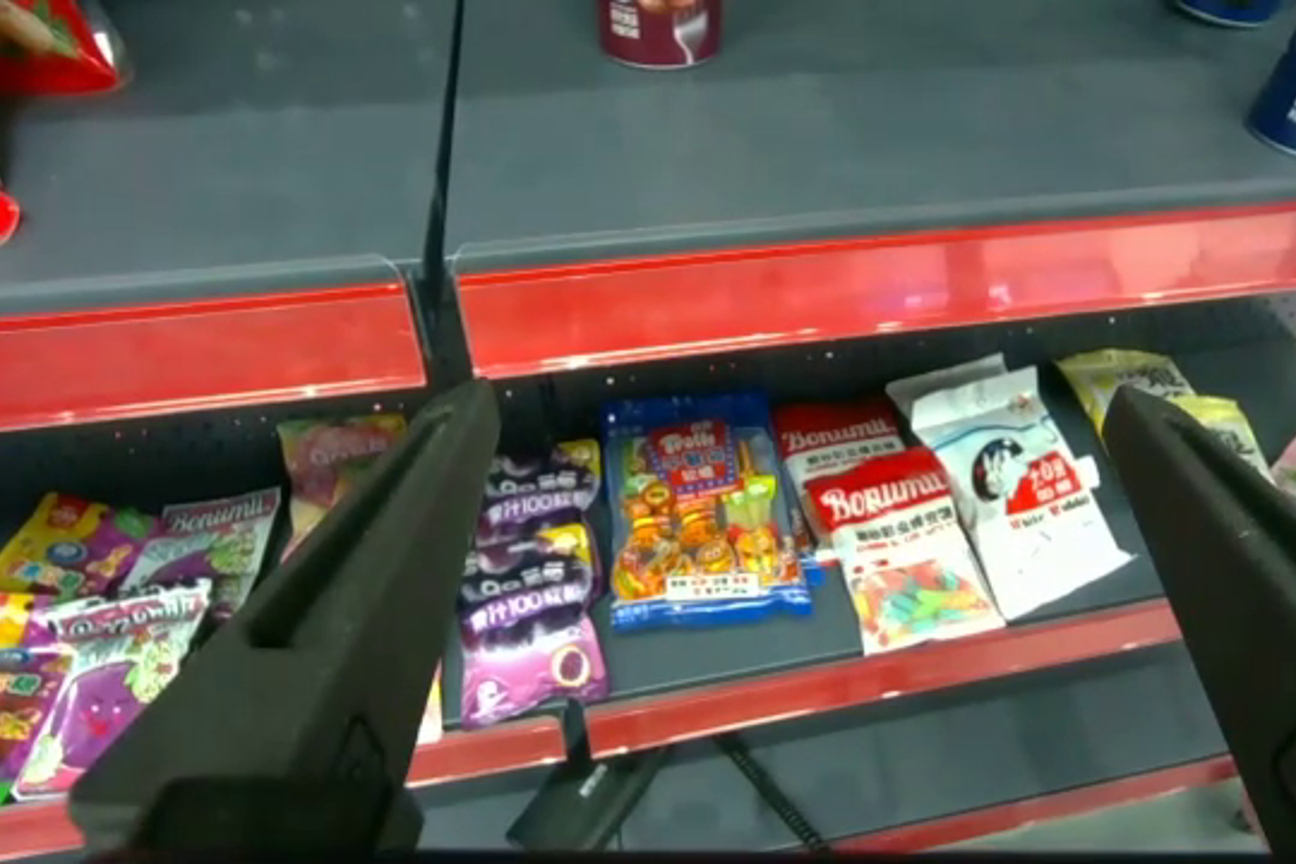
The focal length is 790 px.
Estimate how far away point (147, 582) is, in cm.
66.2
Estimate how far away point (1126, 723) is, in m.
1.004
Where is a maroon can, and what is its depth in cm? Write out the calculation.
Position in the image: (644, 44)
Edge pixels: (601, 34), (721, 34)
Size in pixels = 721 - 601 = 120 px
Physical size: about 6.3 cm
Distance from the camera = focal length * physical size / size in pixels = 790 * 6.3 / 120 = 41.5 cm
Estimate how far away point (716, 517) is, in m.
0.674
